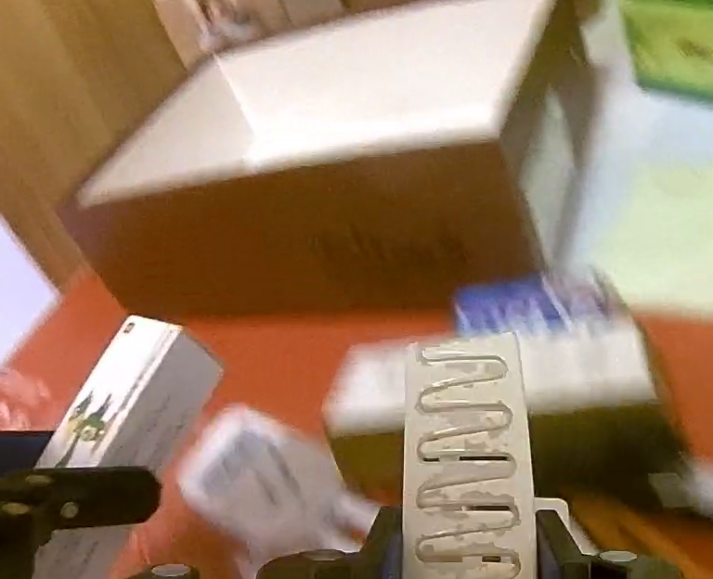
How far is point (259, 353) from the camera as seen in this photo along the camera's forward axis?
0.452 meters

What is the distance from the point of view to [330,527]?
0.300 m

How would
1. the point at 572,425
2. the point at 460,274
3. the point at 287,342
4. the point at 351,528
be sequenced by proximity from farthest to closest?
the point at 287,342
the point at 460,274
the point at 351,528
the point at 572,425

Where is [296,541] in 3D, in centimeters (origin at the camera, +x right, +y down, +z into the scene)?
(-2.9, 11.0, 29.2)

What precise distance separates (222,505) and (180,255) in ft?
0.630

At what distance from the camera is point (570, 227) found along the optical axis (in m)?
0.418

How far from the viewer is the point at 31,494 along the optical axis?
6.19 inches

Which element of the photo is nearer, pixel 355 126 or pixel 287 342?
pixel 287 342

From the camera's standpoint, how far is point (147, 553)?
1.177ft

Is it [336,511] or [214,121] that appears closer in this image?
[336,511]

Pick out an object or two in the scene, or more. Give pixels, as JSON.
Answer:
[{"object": "clear plastic strip", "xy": [470, 517]}]

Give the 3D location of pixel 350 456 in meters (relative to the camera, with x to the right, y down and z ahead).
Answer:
(-0.003, 0.072, 0.295)

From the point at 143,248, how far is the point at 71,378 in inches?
5.71

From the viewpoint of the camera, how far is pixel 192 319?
0.508 metres

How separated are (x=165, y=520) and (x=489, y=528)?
29.7 centimetres

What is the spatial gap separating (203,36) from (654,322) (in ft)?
1.693

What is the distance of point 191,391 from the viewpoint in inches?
9.03

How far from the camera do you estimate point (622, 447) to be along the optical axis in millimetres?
248
